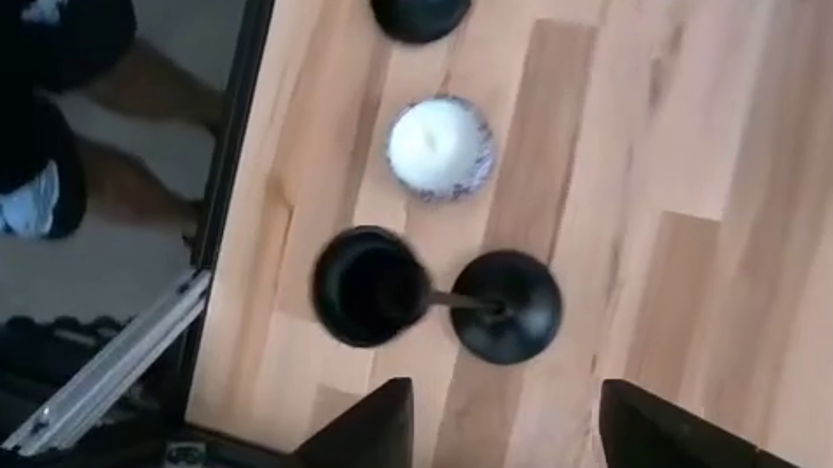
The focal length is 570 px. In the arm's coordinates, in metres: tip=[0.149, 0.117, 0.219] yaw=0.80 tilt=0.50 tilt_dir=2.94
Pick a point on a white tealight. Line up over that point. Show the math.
White tealight: pixel (439, 145)
Going straight down, the gripper lands at: (593, 356)
Error right in the image ≈ -0.084 m
Error up in the image ≈ 0.122 m
Image right, in the arm's axes = (cos(yaw), sin(yaw)) = (cos(0.80), sin(0.80)) = (0.697, 0.717)
Image up, in the arm's axes = (-sin(yaw), cos(yaw)) = (-0.717, 0.697)
Move = error right × image right + error up × image up = -0.084 × (0.697, 0.717) + 0.122 × (-0.717, 0.697) = (-0.146, 0.025) m
Goal = tip + move = (0.149, 0.117) + (-0.146, 0.025) = (0.003, 0.142) m
Distance to move = √((-0.146)² + 0.025²) = 0.148 m
Lined up before the move (within 0.02 m)? 0.148 ≥ 0.02, so no
